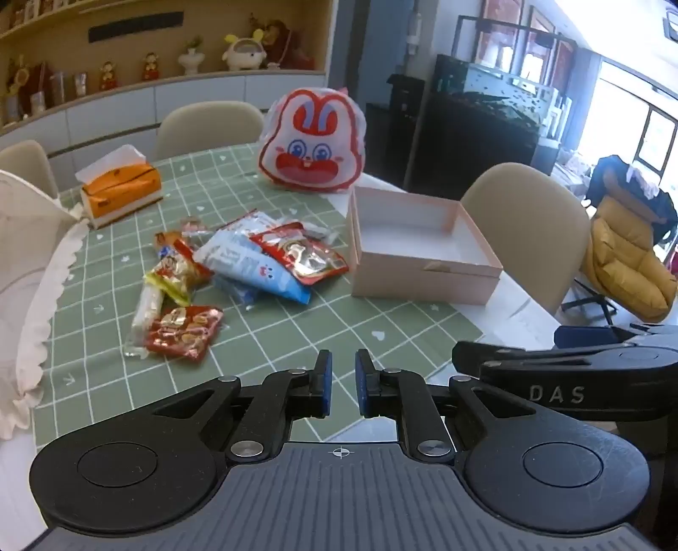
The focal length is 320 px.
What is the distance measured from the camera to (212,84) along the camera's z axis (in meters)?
1.13

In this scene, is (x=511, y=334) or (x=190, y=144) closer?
(x=511, y=334)

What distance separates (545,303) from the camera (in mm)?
672

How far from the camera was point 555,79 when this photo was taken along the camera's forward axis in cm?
263.3

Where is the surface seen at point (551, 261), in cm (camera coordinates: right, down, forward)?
(52.6, -4.9, 66.0)

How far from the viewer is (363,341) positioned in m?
0.35

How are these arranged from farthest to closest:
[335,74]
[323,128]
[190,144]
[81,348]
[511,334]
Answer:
[335,74] → [190,144] → [323,128] → [511,334] → [81,348]

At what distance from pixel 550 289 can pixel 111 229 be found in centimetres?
95.8

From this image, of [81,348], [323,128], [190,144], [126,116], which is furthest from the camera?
[126,116]

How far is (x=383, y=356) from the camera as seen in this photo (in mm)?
336

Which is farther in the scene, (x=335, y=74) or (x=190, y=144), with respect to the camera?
(x=335, y=74)

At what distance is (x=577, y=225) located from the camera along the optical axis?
2.001 ft

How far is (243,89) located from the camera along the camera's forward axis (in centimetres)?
122.5

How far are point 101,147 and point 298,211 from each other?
1.15 m

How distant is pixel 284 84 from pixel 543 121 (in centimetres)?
164.9

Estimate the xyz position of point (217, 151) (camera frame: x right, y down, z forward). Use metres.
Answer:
(-0.292, -0.309, 0.673)

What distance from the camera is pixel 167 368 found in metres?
0.28

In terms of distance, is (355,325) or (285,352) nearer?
(285,352)

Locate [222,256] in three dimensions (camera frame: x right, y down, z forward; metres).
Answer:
(-0.142, -0.030, 0.365)

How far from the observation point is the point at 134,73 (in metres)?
1.05

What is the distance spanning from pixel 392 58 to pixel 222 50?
6.103ft

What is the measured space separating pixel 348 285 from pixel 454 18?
267.6 centimetres

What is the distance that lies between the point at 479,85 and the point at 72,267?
8.490 feet
